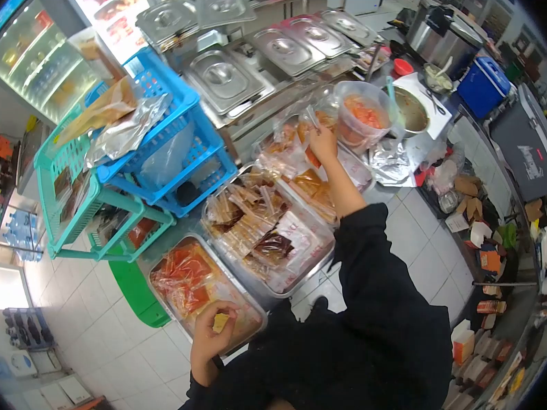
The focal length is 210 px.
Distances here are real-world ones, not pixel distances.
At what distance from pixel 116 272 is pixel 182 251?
505mm

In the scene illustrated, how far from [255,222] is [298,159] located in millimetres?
223

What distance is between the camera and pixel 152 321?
65.3 centimetres

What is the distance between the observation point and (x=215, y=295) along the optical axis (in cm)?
50.4

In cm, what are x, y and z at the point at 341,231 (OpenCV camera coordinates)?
(12.3, 4.7, 36.5)

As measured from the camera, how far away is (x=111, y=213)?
398mm

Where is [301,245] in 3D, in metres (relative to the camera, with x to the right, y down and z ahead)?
(0.071, 0.100, 0.521)

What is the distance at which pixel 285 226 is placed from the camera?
540 mm

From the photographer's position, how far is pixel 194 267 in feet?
1.661

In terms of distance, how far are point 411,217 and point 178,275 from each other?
1581 millimetres

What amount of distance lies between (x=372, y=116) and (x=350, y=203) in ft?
0.898

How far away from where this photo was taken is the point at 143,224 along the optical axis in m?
0.522

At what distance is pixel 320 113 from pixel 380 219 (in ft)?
1.355

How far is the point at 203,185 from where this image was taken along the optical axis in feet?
1.906

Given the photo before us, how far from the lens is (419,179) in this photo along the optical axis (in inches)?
49.96

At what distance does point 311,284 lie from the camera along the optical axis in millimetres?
1270

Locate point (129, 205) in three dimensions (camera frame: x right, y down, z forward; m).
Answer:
(-0.275, 0.001, 0.339)

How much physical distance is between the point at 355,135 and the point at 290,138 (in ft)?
0.611
